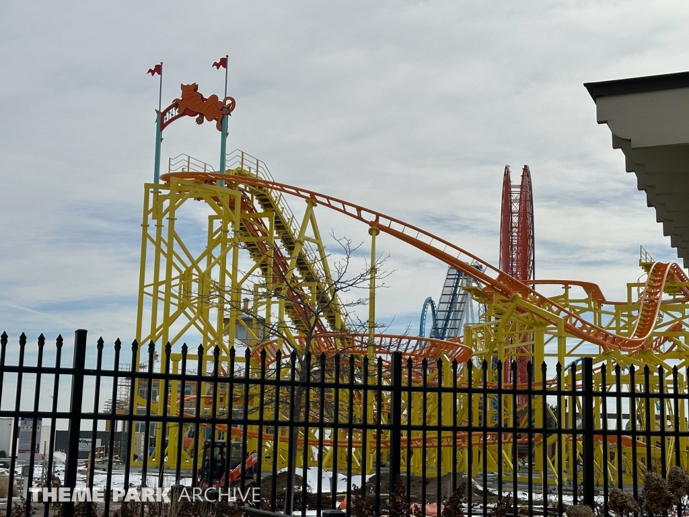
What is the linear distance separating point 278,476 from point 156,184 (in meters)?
8.71

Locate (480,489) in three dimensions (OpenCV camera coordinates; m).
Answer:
(2.67, 4.55, 16.62)

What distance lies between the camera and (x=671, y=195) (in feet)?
17.5

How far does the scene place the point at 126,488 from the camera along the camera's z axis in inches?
234

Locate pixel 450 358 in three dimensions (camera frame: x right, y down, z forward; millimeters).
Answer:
(3113, 2935, 24750)

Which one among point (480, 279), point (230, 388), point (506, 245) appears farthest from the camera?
point (506, 245)

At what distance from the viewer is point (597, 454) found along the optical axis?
24234 millimetres

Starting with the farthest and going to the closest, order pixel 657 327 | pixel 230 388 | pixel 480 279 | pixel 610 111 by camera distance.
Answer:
pixel 657 327
pixel 480 279
pixel 230 388
pixel 610 111

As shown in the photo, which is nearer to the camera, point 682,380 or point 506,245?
point 682,380

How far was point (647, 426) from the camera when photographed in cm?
738

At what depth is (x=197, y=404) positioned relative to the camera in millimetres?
5977

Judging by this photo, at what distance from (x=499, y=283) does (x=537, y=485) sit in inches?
194

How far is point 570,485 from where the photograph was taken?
64.4 feet

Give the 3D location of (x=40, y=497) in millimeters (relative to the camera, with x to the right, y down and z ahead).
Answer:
(-2298, 1810, 6375)

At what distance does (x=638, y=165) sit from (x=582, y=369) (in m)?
2.62

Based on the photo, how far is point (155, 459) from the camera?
19.9 meters

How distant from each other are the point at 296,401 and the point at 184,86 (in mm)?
18313

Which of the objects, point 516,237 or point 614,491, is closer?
point 614,491

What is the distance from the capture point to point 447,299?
1714 inches

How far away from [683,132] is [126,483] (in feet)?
13.9

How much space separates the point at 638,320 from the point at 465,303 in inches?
803

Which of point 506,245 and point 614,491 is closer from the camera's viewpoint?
point 614,491

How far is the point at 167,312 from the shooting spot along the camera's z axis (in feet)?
70.5
